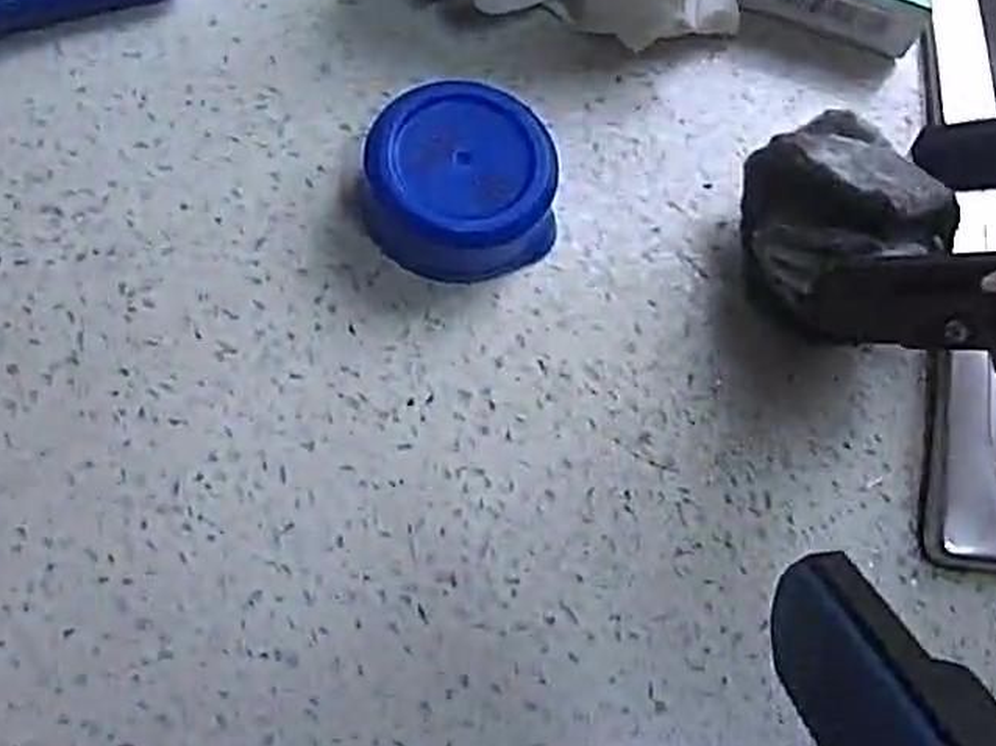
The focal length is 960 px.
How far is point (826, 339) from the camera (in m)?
0.211
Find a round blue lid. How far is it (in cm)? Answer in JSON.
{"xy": [462, 174], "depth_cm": 20.3}
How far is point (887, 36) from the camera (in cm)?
23.9
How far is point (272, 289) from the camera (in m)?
0.211
